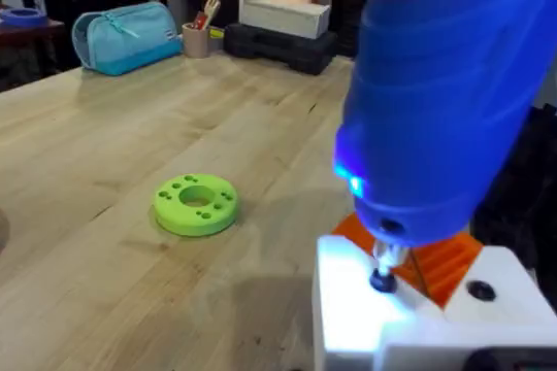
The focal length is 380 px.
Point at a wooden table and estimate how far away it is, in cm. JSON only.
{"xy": [129, 135], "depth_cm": 51.8}
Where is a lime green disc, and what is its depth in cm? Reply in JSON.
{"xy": [197, 202], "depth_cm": 41.3}
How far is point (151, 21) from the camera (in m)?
0.720
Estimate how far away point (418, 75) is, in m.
0.100
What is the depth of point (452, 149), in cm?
10.9
